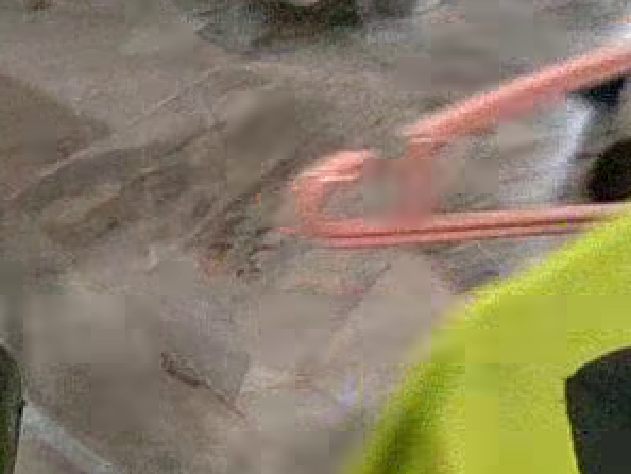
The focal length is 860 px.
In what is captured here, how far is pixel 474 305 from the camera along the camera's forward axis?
239mm

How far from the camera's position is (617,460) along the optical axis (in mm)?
94

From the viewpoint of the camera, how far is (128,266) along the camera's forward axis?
127.1 centimetres

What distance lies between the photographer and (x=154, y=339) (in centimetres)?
115.5

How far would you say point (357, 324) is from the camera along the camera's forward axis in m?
1.24

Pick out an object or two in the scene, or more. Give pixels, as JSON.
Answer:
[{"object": "pink hanger", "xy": [525, 92]}]

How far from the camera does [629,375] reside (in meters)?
0.09

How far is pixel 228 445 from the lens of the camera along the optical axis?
3.355 feet
